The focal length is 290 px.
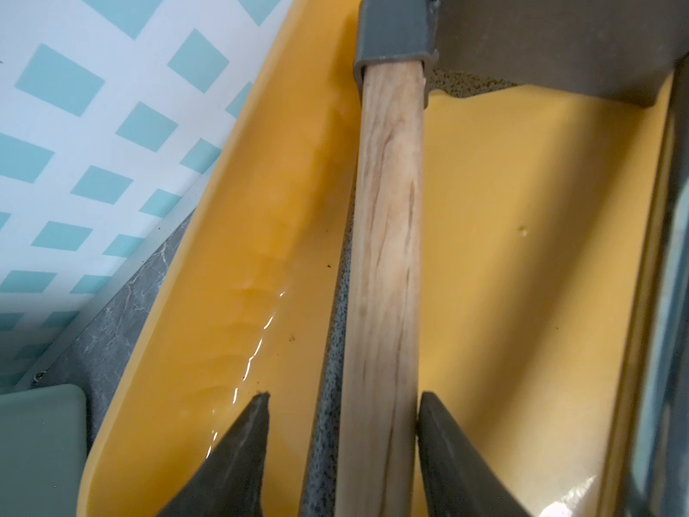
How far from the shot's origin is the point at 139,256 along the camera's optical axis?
0.908ft

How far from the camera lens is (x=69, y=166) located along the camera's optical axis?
20.5cm

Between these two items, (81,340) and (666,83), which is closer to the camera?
(666,83)

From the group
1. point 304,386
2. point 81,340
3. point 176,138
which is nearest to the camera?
point 304,386

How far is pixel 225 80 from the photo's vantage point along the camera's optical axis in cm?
21.4

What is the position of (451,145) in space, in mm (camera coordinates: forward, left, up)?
(156, -58, 57)

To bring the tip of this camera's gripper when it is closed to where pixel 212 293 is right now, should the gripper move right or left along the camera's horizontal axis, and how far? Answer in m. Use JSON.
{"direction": "left", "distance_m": 0.066}

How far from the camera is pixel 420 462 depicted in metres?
0.08

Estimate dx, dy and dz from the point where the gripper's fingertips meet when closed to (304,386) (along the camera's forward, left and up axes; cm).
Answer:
(7.8, 2.2, -2.3)

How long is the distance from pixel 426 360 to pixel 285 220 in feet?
0.34

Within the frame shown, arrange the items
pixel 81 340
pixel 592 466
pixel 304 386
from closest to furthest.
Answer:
1. pixel 592 466
2. pixel 304 386
3. pixel 81 340

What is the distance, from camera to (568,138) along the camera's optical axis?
137mm

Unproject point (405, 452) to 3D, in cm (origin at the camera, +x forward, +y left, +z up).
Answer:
(7.7, -1.6, -4.7)

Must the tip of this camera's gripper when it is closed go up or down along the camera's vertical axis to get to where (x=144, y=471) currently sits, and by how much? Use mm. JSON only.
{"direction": "down", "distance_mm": 57}

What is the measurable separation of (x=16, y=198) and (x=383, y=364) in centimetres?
28.2

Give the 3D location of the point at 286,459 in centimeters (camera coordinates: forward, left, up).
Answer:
(17.4, 3.5, -11.2)

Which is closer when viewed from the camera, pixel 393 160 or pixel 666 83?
pixel 393 160

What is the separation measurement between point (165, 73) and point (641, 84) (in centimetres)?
26.2

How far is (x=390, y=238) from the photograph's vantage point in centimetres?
8.5

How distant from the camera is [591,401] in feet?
0.41

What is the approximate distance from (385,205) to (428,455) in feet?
0.20

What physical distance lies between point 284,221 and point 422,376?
0.11m

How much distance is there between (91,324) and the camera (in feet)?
0.87

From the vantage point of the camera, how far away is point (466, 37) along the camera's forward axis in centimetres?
12.4

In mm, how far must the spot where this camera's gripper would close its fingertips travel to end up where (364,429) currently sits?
21

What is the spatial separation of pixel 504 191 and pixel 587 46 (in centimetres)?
5.9
